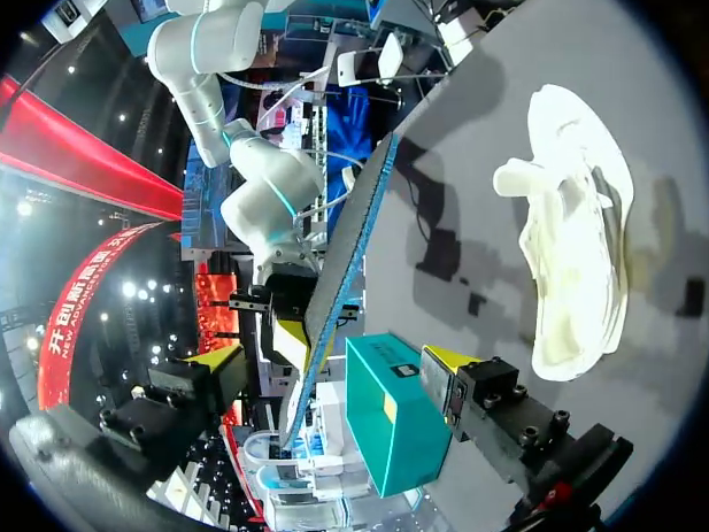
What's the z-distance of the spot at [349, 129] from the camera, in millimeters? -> 2158 mm
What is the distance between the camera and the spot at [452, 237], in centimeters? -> 43.5 cm
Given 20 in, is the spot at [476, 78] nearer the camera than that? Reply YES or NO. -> YES
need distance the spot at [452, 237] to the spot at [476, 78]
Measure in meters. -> 0.308 m
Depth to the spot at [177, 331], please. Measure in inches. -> 189.4 in
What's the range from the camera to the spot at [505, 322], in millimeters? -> 304 mm
